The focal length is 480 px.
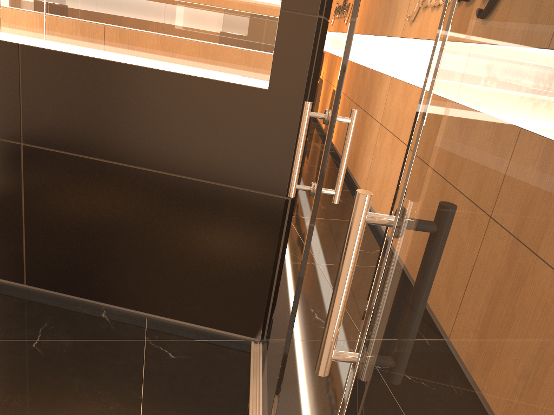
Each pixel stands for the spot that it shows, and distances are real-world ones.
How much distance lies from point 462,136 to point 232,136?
199cm

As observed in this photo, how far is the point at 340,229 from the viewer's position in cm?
471

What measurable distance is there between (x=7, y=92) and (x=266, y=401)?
2.03 meters

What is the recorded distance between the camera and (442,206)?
0.50 meters

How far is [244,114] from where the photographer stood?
235 centimetres

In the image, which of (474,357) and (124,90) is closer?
(474,357)

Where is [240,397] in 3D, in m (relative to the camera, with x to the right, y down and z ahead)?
(-0.18, 0.95, 2.38)

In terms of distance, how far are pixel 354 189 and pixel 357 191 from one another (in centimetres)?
547

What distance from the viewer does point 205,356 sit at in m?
2.63

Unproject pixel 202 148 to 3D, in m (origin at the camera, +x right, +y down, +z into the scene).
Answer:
(-0.38, -0.30, 2.44)

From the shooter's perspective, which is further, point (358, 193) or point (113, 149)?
point (113, 149)

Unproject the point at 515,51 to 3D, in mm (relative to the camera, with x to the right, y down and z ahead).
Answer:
(200, -131, 402)

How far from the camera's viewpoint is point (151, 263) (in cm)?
271

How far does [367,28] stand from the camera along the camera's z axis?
6.69 m

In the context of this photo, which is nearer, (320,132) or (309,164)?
(320,132)

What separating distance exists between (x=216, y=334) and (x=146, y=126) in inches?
49.7

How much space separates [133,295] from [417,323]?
251cm

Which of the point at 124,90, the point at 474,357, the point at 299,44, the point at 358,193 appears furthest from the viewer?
the point at 124,90

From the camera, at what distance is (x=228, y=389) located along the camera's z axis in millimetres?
2426

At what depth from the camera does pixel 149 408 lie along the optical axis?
223 cm

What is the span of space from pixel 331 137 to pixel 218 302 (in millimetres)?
1548

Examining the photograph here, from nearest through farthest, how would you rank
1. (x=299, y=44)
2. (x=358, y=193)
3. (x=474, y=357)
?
(x=474, y=357), (x=358, y=193), (x=299, y=44)

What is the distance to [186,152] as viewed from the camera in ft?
8.08
